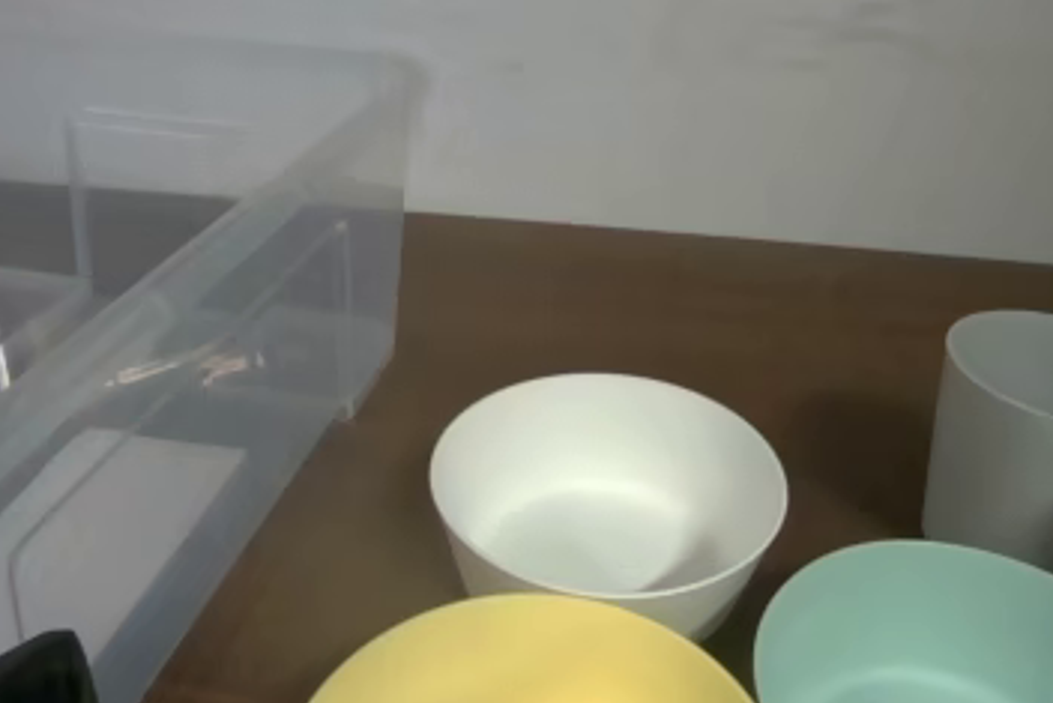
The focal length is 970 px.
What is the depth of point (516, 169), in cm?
61.1
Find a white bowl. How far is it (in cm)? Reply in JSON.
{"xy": [608, 483], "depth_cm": 38.0}
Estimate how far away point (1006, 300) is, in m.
0.563
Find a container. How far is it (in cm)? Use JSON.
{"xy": [10, 246], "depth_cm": 50.2}
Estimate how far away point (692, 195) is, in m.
0.607
